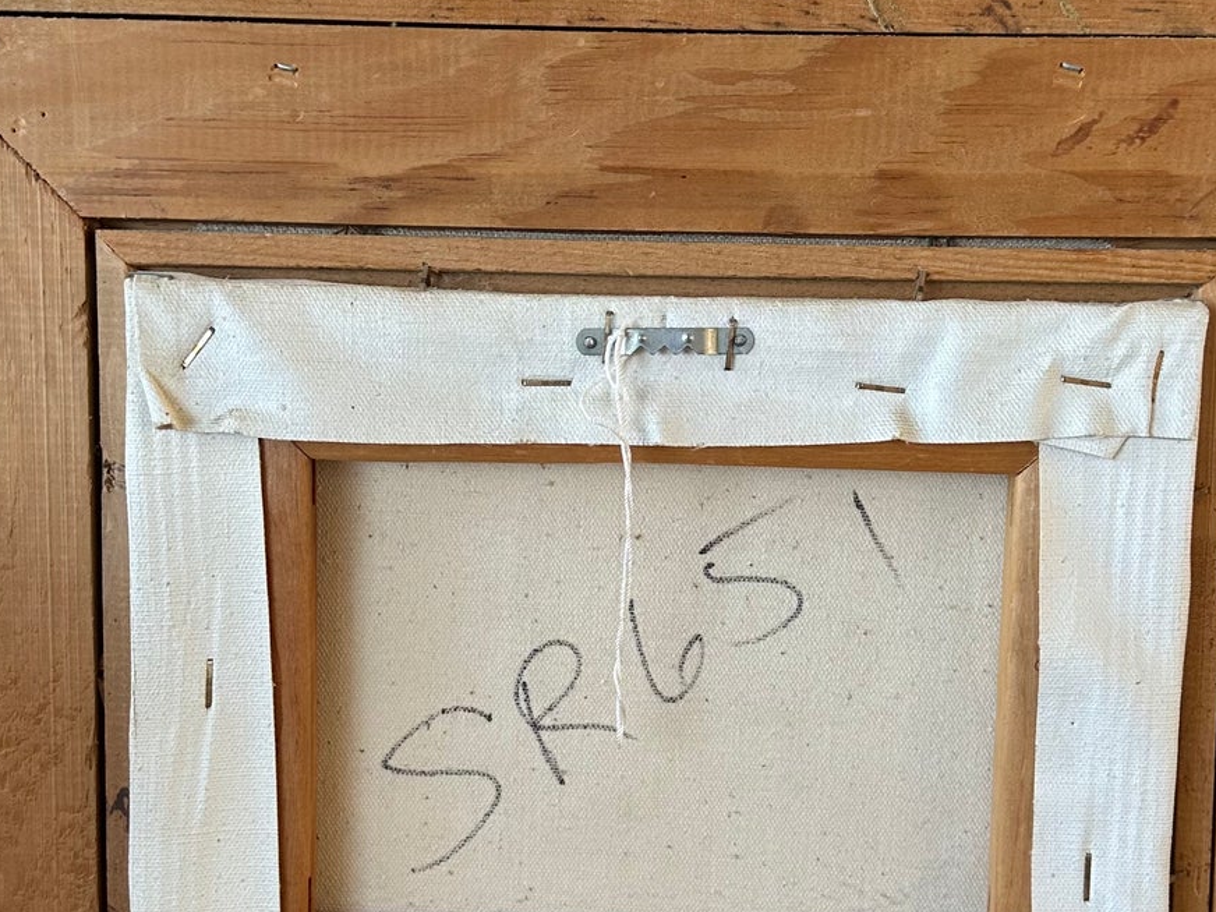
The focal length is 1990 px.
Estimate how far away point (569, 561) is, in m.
0.496
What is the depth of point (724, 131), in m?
0.474
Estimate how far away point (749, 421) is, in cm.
48.1
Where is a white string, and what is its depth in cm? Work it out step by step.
Pixel: (626, 594)
Edge pixels: (622, 327), (622, 739)
Size in pixels = 739 - 327 = 412 px
Actual size ≈ 9.9 cm
Distance = focal length * actual size / size in pixels = 1990 * 9.9 / 412 = 47.8 cm
